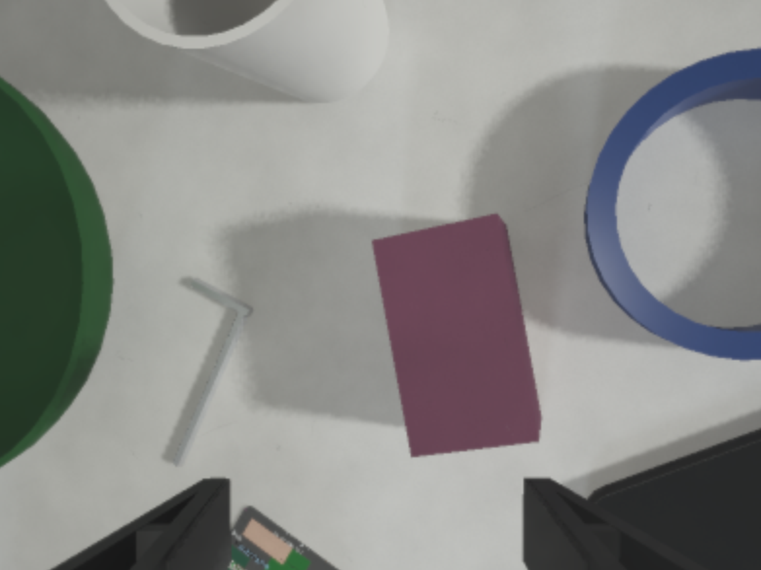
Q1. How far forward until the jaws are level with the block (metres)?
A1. Approximately 0.075 meters.

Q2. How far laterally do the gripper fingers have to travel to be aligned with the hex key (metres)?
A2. Left 0.064 meters.

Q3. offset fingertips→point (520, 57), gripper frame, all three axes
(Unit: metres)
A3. Right 0.052 meters / up 0.128 meters / forward 0.113 meters.

